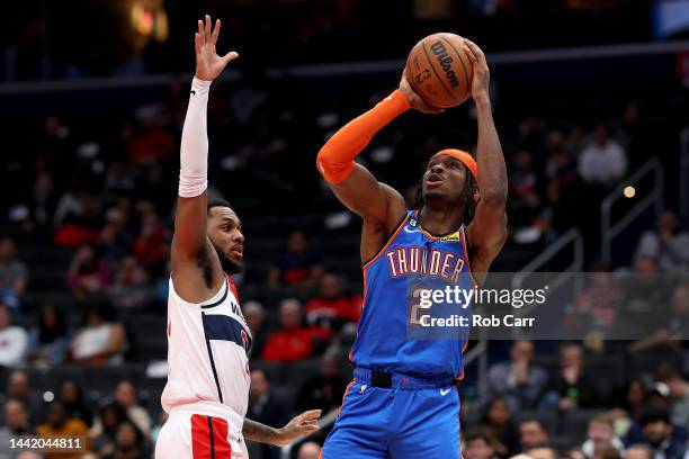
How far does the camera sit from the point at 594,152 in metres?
16.1

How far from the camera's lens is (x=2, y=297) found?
53.0 ft

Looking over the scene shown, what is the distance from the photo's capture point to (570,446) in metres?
11.5

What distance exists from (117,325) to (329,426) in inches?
135

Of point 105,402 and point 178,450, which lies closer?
point 178,450

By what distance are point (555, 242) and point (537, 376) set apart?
274cm

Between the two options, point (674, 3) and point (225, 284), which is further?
point (674, 3)

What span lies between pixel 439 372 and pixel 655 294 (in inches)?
271

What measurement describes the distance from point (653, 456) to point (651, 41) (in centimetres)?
955

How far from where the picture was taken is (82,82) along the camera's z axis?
22.1 meters

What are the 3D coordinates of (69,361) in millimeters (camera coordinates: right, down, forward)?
(-2986, 1435, 14758)

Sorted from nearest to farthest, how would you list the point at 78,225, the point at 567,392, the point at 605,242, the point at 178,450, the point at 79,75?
the point at 178,450 < the point at 567,392 < the point at 605,242 < the point at 78,225 < the point at 79,75

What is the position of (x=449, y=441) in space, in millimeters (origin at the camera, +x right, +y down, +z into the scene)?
(491, 990, 6344)

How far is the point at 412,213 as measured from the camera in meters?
6.78

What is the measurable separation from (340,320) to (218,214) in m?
7.62

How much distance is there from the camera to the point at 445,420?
6.38 m

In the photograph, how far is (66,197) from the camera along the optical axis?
1867 centimetres

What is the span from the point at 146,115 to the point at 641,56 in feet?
24.4

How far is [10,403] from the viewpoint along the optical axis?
12.4 m

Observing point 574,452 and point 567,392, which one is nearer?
point 574,452

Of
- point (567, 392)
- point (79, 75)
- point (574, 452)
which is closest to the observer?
point (574, 452)

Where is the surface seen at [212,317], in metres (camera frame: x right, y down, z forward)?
(-0.60, 0.40, 6.16)

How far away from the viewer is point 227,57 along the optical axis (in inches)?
239
